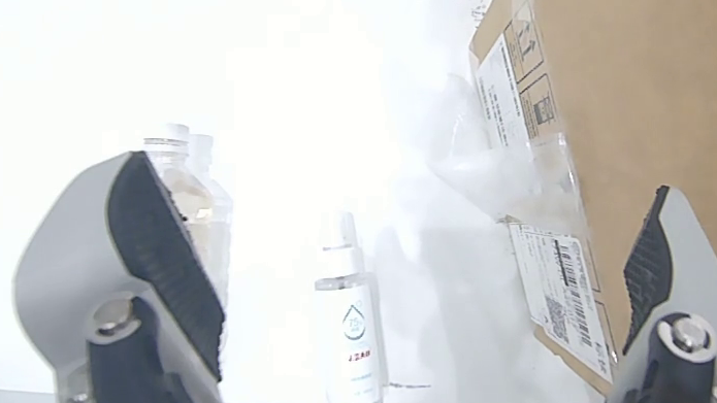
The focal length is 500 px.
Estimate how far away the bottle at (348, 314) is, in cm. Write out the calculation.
True size ≈ 4.4 cm
Edges: (315, 319), (378, 311)
Size in pixels = √((378 - 315)² + (319 - 311)²) = 64 px
Depth = focal length × true size / size in pixels = 500 × 4.4 / 64 = 34.4 cm
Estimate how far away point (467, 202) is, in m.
0.387
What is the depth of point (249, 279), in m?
0.371
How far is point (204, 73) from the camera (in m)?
0.378
